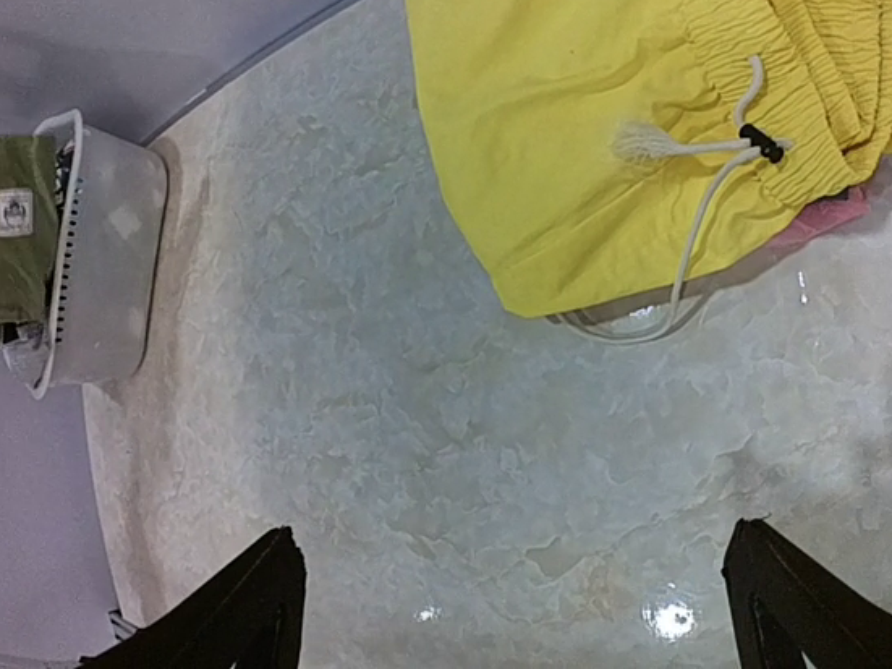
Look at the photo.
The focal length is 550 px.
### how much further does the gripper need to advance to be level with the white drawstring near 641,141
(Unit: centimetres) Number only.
19.5

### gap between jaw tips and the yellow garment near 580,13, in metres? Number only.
0.281

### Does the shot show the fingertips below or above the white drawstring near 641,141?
below

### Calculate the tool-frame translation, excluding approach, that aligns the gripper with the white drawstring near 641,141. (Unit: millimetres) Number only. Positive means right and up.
[63, 40]

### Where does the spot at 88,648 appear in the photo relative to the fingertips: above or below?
below

